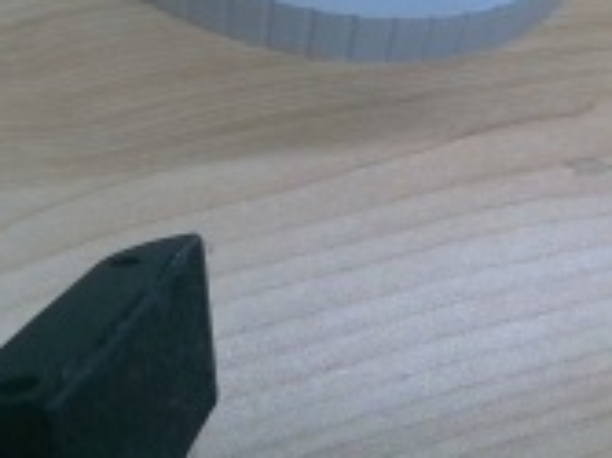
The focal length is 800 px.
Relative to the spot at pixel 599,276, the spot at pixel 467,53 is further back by 35 millimetres.
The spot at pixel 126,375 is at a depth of 80 millimetres.
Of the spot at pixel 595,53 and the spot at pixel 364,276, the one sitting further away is the spot at pixel 595,53.
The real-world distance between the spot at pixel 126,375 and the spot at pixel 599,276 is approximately 129 millimetres.
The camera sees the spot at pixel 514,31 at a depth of 215 millimetres.
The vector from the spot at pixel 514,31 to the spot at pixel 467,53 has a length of 16 millimetres.
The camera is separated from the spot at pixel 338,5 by 196 millimetres.
